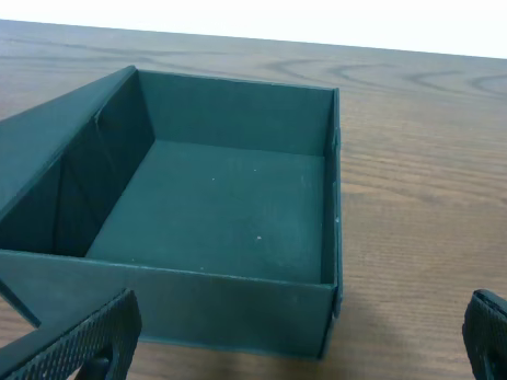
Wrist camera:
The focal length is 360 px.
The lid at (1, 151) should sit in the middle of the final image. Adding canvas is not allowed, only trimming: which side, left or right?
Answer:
right
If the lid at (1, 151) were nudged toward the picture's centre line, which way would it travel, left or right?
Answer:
right
